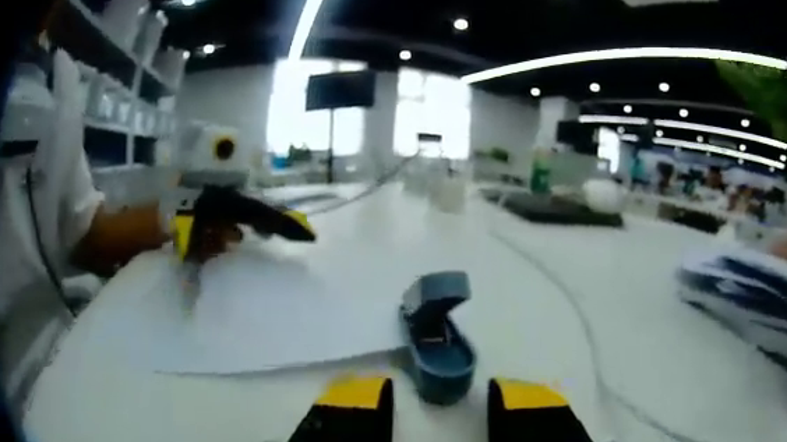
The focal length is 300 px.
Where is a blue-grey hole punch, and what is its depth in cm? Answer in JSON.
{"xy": [441, 353], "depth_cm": 13.0}
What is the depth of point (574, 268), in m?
0.302
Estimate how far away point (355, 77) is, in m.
2.070
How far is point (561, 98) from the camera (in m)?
5.083
